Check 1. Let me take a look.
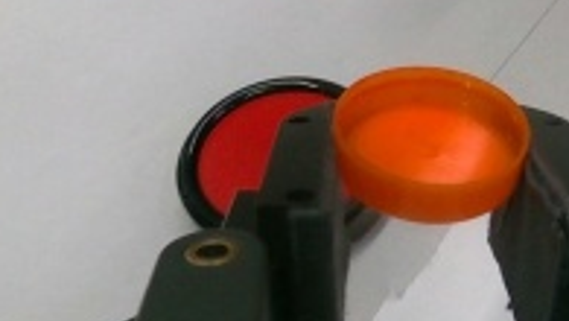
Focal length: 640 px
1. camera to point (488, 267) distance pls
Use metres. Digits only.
0.178
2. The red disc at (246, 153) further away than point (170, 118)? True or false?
False
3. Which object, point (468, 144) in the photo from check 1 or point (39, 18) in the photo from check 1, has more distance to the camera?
point (39, 18) in the photo from check 1
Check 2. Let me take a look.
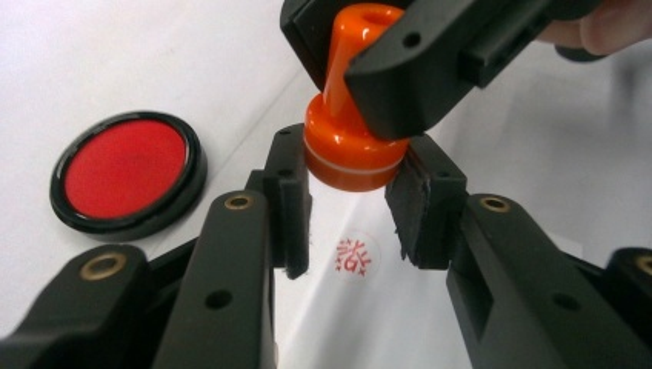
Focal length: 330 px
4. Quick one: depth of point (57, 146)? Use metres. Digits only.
0.179
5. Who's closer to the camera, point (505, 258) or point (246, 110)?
point (505, 258)
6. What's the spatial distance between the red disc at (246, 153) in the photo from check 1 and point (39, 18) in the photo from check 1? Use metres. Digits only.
0.136
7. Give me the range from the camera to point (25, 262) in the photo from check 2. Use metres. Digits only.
0.146
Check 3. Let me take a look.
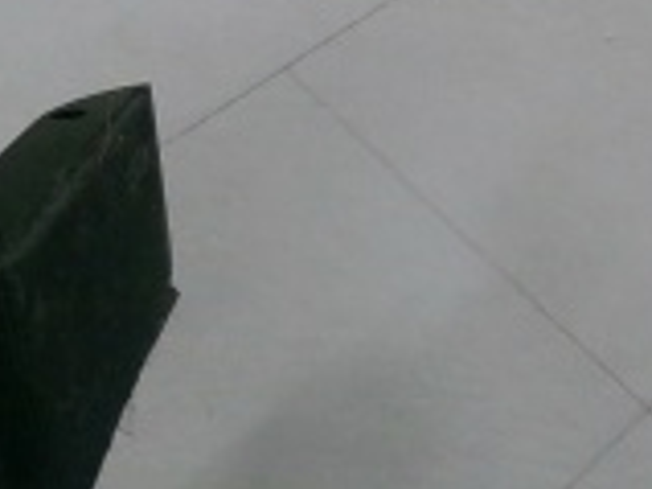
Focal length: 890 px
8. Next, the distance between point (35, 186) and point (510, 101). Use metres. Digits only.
0.107
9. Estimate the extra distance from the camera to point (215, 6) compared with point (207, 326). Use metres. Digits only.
0.036
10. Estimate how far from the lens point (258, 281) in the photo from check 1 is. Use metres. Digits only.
0.069
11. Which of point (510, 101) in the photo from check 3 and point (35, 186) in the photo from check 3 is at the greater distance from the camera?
point (510, 101) in the photo from check 3
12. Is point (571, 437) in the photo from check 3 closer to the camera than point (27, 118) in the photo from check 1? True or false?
True
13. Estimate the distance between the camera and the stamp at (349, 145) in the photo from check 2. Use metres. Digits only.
0.080
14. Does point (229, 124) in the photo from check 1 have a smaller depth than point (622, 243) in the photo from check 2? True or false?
False
